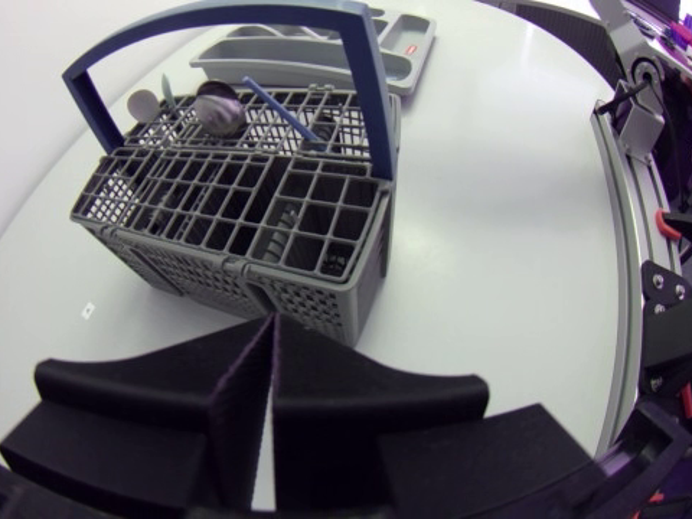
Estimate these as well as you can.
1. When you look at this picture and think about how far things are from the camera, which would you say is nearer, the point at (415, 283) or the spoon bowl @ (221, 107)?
The spoon bowl @ (221, 107)
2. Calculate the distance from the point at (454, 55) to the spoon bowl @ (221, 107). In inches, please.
18.0 in
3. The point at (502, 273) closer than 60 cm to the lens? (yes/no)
Yes
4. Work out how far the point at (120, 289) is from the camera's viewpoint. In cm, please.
28.2 cm
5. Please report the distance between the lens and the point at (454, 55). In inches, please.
17.9 in
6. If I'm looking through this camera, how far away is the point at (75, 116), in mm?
444 mm
